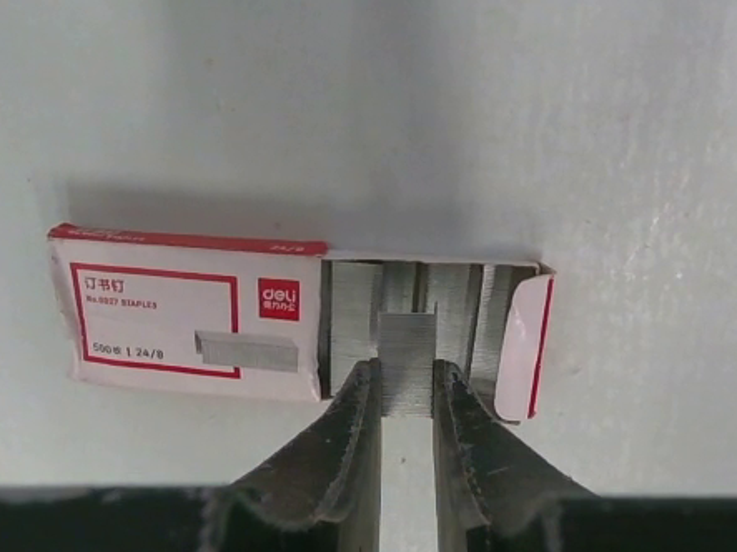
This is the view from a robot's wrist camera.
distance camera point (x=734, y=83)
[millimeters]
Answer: Approximately 133 mm.
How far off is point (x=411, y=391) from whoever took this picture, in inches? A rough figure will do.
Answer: Approximately 6 in.
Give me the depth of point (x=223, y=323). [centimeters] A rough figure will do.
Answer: Approximately 16 cm.
